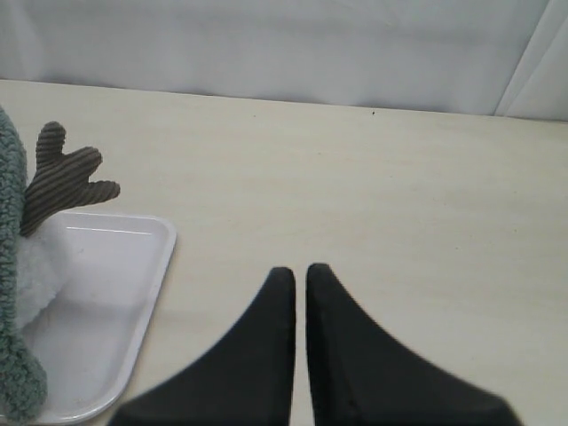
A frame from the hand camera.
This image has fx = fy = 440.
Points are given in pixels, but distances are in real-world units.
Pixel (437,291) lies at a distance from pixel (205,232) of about 22.5 cm.
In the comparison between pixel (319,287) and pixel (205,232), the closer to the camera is pixel (319,287).
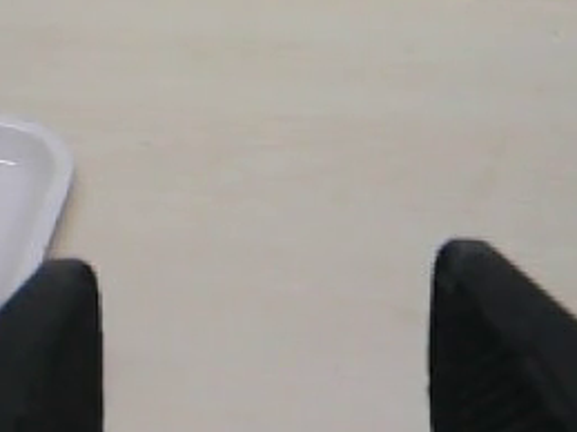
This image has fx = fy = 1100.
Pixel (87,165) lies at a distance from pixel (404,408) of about 15.9 cm.
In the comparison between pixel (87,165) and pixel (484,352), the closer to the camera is pixel (484,352).
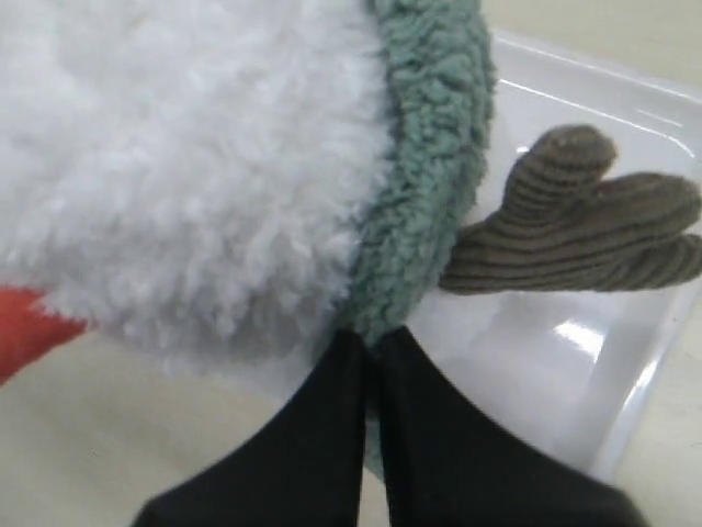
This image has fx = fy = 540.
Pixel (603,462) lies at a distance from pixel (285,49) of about 20.5 cm.
